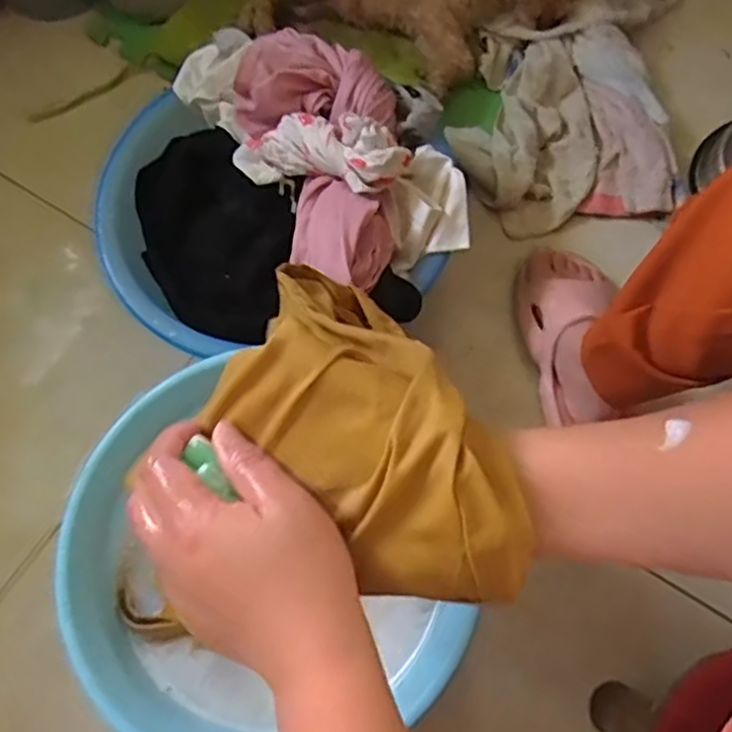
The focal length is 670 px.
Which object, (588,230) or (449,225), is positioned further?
(588,230)

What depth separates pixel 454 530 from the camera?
0.274 meters

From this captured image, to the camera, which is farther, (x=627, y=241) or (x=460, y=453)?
(x=627, y=241)

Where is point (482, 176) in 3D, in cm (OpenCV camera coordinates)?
(14.1, -22.9, 80.4)

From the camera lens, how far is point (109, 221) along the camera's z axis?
684mm

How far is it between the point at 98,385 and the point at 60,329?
0.086m

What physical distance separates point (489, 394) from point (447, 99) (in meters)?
0.398

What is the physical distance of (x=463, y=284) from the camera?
754 mm

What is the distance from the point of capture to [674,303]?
0.499 m

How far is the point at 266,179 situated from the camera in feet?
2.244

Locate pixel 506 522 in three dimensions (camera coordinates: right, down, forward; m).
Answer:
(0.056, 0.063, 0.267)

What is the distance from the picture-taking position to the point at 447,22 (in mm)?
819

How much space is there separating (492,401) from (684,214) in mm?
299

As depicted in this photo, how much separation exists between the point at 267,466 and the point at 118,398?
0.511 metres

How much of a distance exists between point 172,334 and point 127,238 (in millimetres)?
142

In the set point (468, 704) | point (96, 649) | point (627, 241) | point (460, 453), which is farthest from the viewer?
point (627, 241)

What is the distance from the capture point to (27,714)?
627 mm

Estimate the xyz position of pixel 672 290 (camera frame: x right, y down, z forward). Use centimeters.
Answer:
(23.0, -5.7, 50.0)

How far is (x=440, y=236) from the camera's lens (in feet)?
2.122

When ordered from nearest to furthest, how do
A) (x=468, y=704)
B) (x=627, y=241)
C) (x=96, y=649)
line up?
1. (x=96, y=649)
2. (x=468, y=704)
3. (x=627, y=241)

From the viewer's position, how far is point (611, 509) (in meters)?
0.281

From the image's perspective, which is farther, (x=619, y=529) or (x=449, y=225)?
(x=449, y=225)

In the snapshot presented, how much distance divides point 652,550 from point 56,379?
26.55 inches
